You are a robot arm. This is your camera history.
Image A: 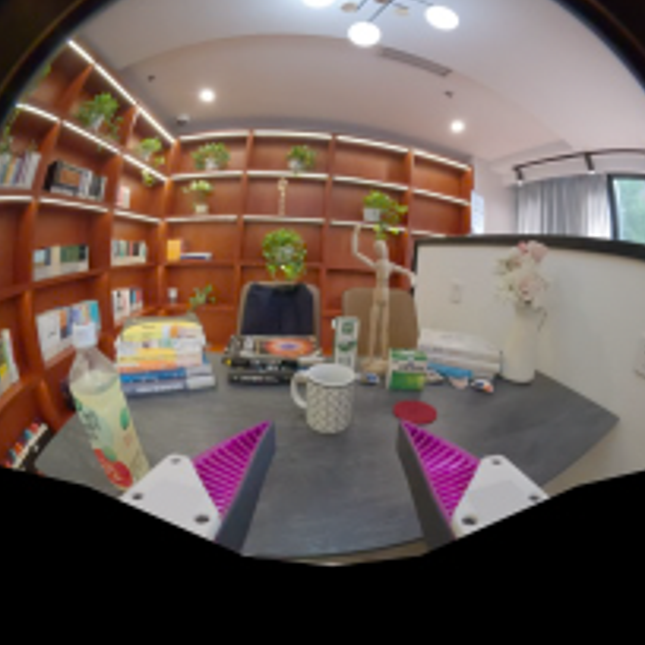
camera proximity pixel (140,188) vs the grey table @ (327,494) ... the grey table @ (327,494)
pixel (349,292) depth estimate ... 128 cm
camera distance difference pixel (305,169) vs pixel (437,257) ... 100 cm
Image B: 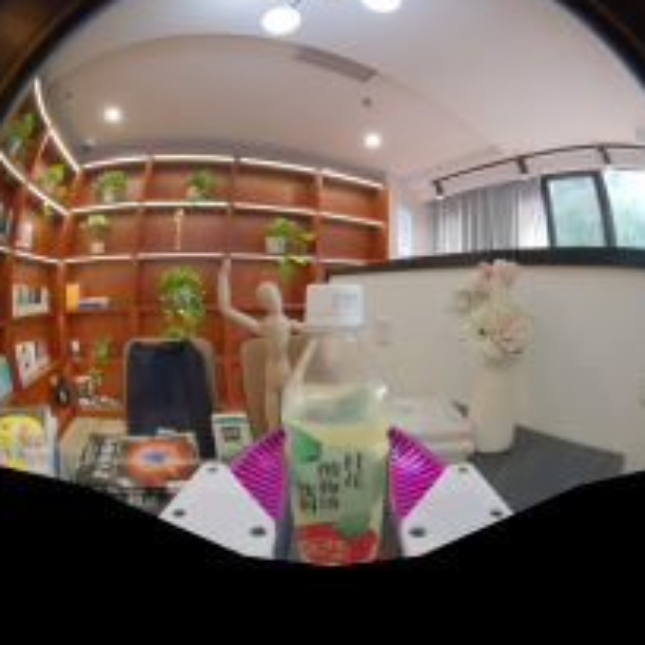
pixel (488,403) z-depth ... 44 cm
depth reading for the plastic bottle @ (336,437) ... 10 cm
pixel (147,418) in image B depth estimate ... 77 cm
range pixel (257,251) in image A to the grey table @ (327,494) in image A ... 254 cm
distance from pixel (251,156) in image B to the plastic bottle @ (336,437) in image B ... 265 cm
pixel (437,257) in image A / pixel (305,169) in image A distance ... 168 cm
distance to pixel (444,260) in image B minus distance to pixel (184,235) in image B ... -134 cm
